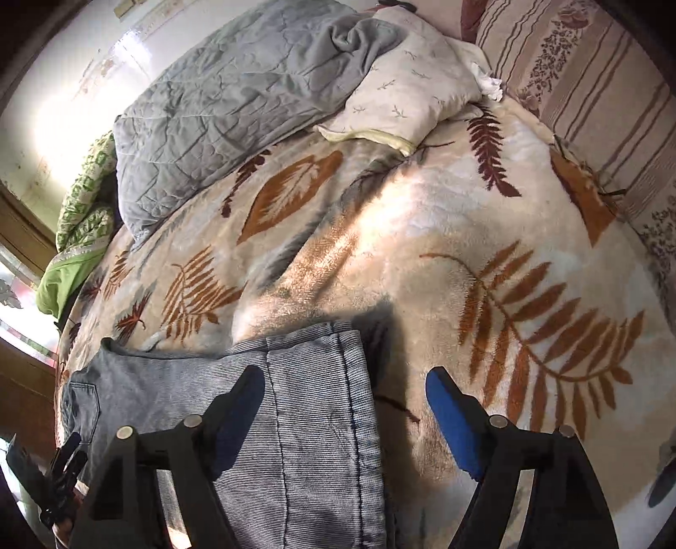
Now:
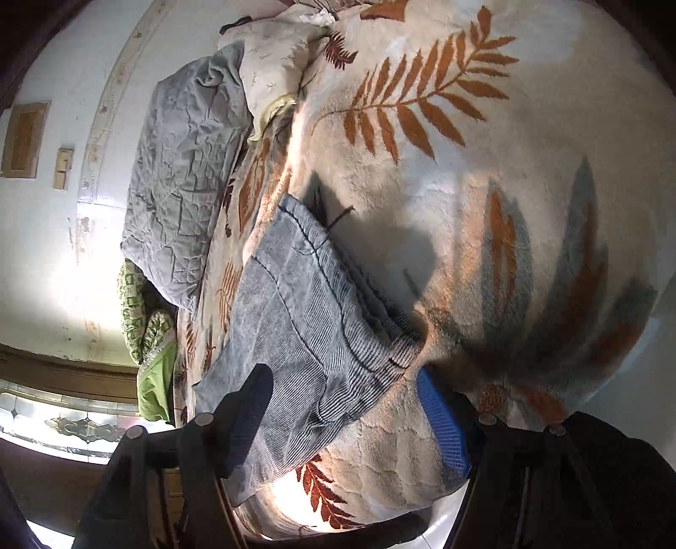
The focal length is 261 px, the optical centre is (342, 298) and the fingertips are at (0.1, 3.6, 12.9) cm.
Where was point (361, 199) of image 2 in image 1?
[430, 422]
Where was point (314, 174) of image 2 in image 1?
[390, 307]
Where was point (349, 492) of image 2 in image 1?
out of view
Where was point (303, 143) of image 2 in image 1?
[395, 243]
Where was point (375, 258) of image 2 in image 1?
[406, 485]
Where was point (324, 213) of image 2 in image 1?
[376, 368]
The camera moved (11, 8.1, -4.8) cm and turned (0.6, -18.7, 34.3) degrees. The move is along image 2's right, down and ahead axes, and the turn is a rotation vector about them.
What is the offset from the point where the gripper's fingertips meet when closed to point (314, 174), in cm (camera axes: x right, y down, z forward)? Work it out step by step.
Same point in image 1: (390, 307)
Lens distortion: small
Corrected for the turn = (390, 307) rotated by (-0.6, 18.7, -34.3) degrees = (479, 252)
Disparity in x = 479 - 314 = 165 px
Pixels from centre = 479 - 342 = 137 px
Depth = (focal length × move right - pixels from centre × move ahead) / disparity = (261 × 11 - 137 × (-4.8)) / 165 = (2871 - (-657.6)) / 165 = 3528.6 / 165 = 21.4 cm
Right of the camera ≈ -2.5 cm
Down from the camera ≈ -11.2 cm
From the fingertips = (right, down, depth) - fingertips = (-2.5, -11.2, 21.4) - (0.1, 3.6, 12.9) = (-2.6, -14.8, 8.5) cm
Between the fingers? no
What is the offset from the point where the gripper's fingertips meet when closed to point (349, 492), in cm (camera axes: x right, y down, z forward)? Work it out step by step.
Same point in image 1: out of view, so can't triangulate
Depth ≈ 14.4 cm
Right of the camera ≈ 0.4 cm
Down from the camera ≈ 13.5 cm
From the fingertips = (right, down, depth) - fingertips = (0.4, 13.5, 14.4) - (0.1, 3.6, 12.9) = (0.3, 9.9, 1.5) cm
Between the fingers? no
